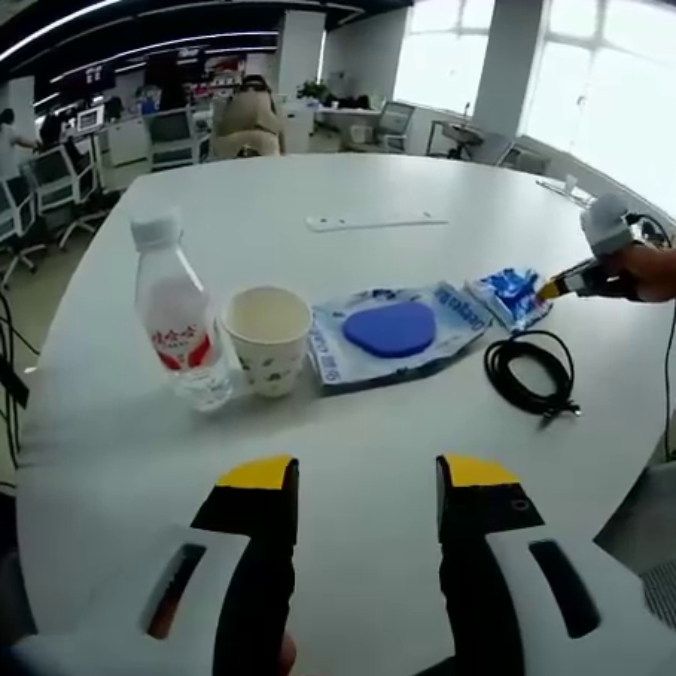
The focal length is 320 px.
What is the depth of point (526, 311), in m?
0.407
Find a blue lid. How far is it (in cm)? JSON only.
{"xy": [399, 329], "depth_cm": 33.9}
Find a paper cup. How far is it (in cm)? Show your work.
Position in the image: (267, 322)
Edges: (254, 288), (296, 383)
Apparent size = √((296 - 254)² + (383 - 288)²) = 104 px
True size ≈ 8.8 cm
Distance = focal length × true size / apparent size = 320 × 8.8 / 104 = 27.1 cm
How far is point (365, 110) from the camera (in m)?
2.882
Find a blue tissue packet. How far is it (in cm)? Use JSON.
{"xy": [347, 368], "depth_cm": 29.3}
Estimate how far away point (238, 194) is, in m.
0.619
